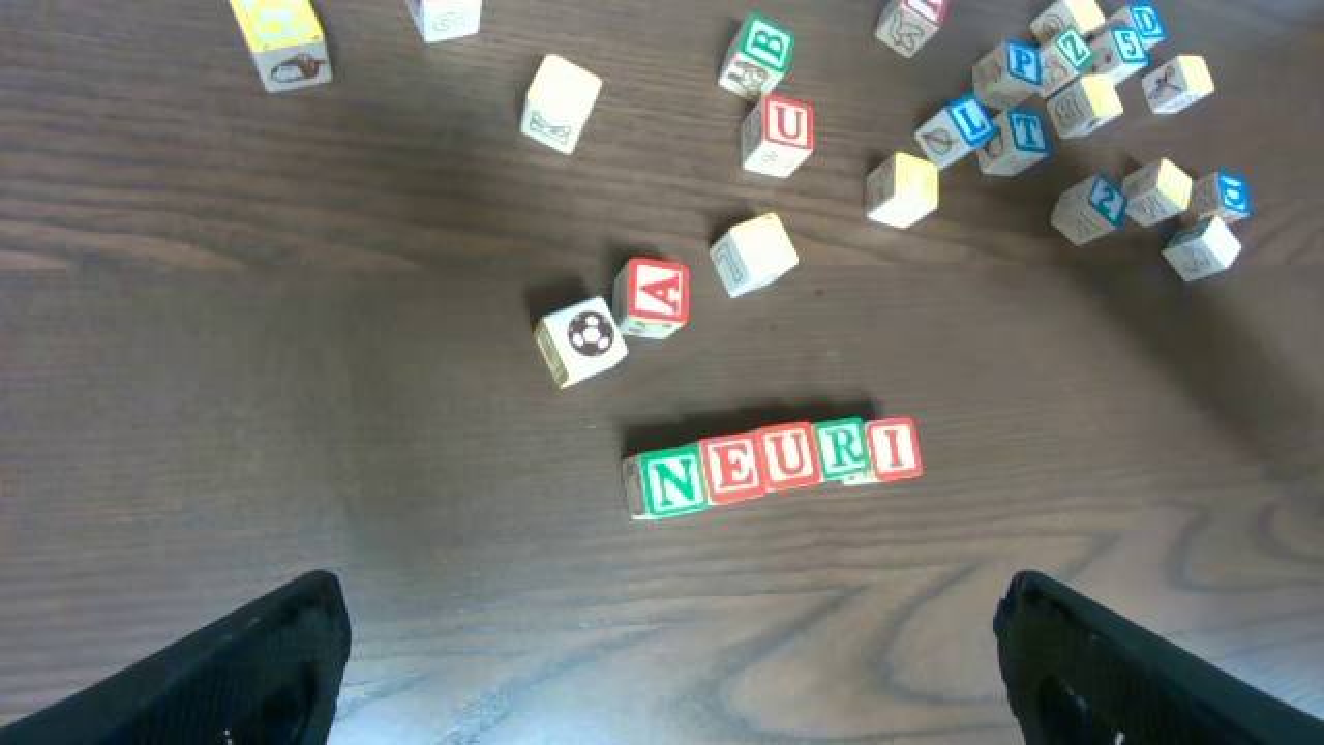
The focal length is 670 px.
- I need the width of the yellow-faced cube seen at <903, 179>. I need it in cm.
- Around 4.1 cm across.
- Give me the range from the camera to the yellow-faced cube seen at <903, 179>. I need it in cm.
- It's 38.5 cm away.
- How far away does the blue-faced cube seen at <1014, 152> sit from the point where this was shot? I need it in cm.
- Around 42.7 cm.
